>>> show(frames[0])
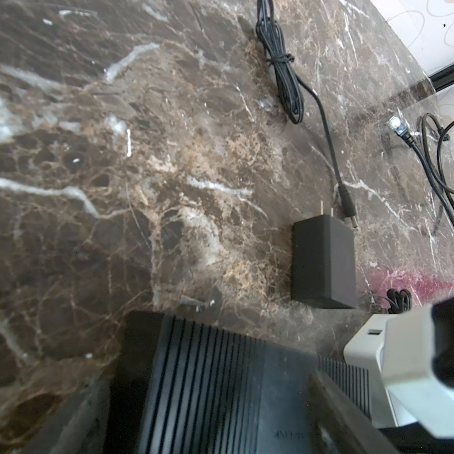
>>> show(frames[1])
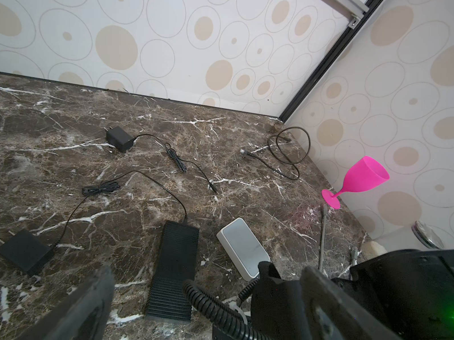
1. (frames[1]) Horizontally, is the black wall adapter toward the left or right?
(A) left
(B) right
(A)
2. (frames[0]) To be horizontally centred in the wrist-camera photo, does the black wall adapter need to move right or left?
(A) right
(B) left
(B)
